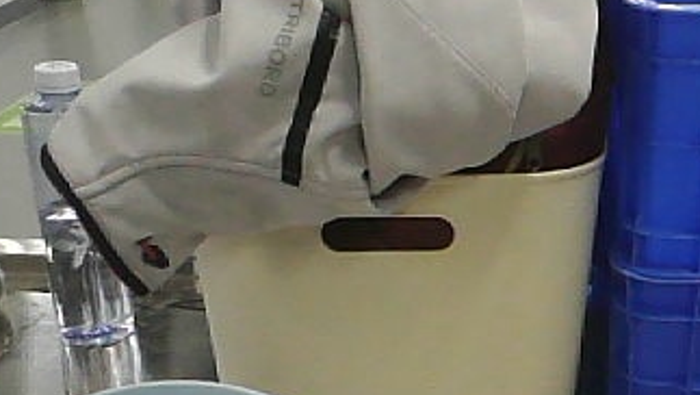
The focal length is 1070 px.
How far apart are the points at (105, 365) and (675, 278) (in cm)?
50.5
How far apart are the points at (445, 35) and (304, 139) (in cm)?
8.2
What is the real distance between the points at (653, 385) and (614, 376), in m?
0.036
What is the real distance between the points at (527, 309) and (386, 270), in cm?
8.7
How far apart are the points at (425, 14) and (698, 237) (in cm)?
22.4
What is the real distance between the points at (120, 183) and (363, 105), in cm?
12.6
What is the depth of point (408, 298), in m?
0.635
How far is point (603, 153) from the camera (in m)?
0.640
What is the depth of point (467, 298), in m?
0.634
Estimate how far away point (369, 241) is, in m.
0.628
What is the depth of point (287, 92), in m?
0.491
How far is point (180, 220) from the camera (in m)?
0.527
